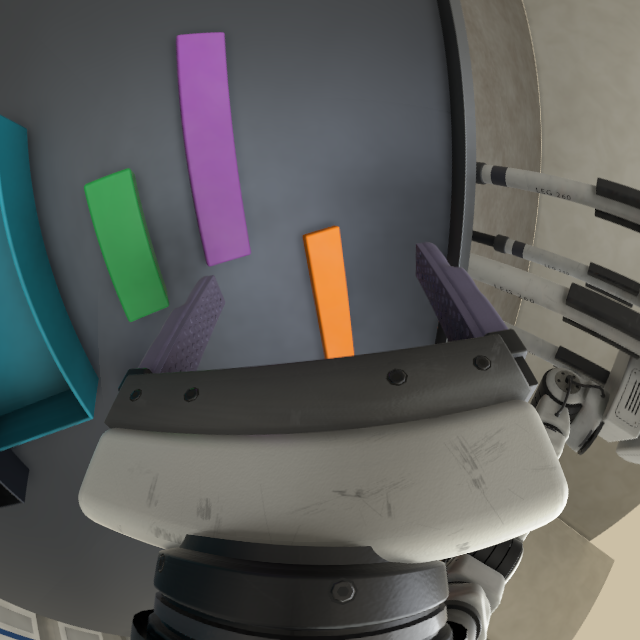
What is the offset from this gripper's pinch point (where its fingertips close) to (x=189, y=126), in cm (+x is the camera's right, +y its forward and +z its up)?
(-8.3, -0.8, 10.2)

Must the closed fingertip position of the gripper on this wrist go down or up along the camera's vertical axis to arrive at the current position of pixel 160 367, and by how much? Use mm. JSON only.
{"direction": "down", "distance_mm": 44}

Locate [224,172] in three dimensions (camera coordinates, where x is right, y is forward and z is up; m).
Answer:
(-0.066, 0.170, 0.102)

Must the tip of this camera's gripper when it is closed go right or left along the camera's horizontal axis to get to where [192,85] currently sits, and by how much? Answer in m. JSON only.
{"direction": "left", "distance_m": 0.082}

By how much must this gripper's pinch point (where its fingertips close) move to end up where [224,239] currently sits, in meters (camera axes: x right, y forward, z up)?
(-0.066, 0.040, 0.033)

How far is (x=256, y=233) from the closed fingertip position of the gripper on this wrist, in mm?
86

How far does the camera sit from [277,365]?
0.226 feet

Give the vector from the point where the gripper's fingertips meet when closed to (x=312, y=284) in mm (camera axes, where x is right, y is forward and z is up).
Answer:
(-4, 102, 7)

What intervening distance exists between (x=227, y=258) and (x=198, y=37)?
17.2 cm

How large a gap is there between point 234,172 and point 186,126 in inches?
1.93

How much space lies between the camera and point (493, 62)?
1262 mm

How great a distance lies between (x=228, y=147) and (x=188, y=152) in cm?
2.8

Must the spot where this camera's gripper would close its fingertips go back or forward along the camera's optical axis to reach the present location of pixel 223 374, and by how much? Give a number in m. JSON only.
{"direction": "back", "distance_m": 0.081}

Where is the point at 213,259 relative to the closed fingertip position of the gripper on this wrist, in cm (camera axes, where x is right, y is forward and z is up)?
(-7.4, 4.1, 1.8)

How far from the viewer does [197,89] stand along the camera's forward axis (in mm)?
132

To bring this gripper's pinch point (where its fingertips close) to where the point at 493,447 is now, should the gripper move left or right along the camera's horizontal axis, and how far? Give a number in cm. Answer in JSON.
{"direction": "right", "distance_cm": 3.5}

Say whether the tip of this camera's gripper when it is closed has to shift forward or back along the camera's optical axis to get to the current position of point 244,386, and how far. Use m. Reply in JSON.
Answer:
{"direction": "back", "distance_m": 0.085}

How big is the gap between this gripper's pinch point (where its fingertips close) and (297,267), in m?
0.095

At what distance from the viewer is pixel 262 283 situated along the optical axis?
23.0 cm

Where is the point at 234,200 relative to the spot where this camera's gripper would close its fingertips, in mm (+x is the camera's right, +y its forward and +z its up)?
(-57, 32, 59)
